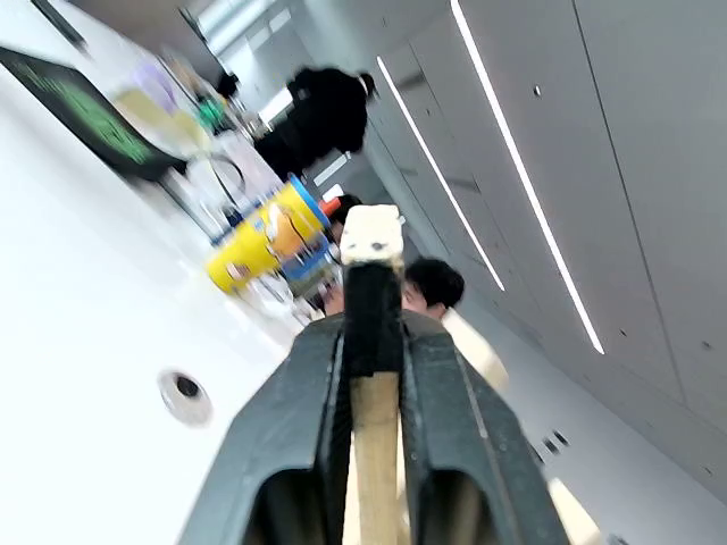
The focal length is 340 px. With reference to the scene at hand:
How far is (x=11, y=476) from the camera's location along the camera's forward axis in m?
0.171

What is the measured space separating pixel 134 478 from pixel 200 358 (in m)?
0.166

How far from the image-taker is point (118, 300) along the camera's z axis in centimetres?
33.1

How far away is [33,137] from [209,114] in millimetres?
970

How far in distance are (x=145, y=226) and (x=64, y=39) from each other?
0.561 metres

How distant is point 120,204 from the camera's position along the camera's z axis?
1.509 ft

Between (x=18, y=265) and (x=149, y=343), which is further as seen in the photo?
(x=149, y=343)

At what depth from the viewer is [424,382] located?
0.064 metres

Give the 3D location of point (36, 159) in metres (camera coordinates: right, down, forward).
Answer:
(-0.358, -0.148, 0.365)

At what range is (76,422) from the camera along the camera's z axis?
22.1 cm

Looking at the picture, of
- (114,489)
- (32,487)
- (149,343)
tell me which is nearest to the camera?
(32,487)

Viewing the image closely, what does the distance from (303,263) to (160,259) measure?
23.6 cm

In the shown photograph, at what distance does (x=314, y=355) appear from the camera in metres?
0.073

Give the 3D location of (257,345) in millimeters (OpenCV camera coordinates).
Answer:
(-175, 75, 528)

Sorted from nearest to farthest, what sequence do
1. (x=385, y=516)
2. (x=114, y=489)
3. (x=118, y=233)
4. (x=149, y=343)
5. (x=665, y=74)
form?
(x=385, y=516)
(x=114, y=489)
(x=149, y=343)
(x=118, y=233)
(x=665, y=74)

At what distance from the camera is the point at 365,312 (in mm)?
72

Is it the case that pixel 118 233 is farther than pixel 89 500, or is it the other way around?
pixel 118 233

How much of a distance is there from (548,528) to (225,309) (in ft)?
1.738

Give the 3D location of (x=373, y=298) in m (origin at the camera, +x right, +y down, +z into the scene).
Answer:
(0.000, 0.000, 0.070)

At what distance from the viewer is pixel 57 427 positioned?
208 mm

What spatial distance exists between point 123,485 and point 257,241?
1.254 feet

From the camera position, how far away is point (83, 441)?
0.712ft

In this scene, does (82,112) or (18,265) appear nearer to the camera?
(18,265)
